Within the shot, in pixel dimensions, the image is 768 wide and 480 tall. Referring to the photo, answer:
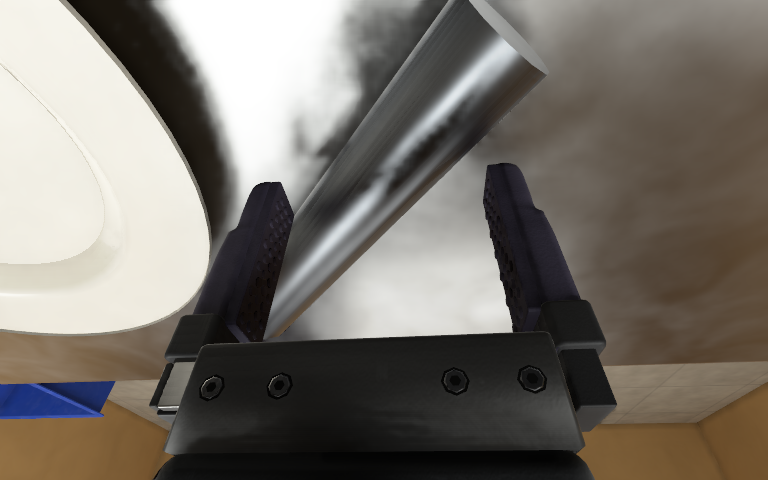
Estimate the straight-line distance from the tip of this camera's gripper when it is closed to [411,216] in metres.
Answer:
0.039

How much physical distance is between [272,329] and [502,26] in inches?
6.22

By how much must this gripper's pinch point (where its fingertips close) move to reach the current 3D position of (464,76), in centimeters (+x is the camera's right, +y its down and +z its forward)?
(2.0, -2.2, -4.0)

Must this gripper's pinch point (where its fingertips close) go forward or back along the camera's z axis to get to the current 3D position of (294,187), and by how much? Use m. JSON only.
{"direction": "forward", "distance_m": 0.025}

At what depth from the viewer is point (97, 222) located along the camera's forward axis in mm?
164

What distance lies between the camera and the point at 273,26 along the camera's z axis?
109 millimetres

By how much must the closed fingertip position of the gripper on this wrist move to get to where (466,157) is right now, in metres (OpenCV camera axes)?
(0.032, -0.015, 0.013)

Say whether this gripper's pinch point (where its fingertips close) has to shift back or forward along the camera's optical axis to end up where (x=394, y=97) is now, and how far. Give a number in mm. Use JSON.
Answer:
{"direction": "back", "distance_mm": 27}

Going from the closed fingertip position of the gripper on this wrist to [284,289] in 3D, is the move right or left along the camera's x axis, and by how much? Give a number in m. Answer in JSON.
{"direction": "left", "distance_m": 0.043}

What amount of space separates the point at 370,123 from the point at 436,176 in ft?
0.084

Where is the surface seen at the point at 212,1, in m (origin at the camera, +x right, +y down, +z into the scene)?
(-0.049, -0.067, 0.104)

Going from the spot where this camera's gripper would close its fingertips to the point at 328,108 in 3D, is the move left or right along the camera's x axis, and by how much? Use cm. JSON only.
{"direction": "left", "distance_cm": 1.9}

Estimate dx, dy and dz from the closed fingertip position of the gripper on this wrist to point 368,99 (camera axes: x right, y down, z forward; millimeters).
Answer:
(-5, -31, -4)

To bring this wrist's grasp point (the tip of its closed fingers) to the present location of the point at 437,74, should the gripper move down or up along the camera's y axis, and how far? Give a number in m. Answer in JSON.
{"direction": "up", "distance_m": 0.024}

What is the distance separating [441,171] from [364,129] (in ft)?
0.088

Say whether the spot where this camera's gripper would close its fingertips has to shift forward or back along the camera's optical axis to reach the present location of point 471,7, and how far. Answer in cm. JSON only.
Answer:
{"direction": "back", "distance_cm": 4.5}

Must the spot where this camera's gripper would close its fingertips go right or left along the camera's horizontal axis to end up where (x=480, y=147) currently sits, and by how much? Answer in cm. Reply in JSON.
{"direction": "right", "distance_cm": 3.6}

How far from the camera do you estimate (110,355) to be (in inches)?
11.07

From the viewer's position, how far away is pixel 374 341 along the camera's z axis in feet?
0.232

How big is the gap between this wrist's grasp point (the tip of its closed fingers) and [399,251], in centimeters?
6.0
